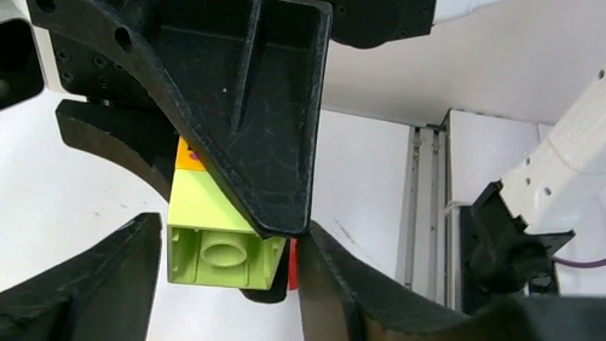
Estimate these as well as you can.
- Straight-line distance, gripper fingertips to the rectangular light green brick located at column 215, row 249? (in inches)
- About 0.3in
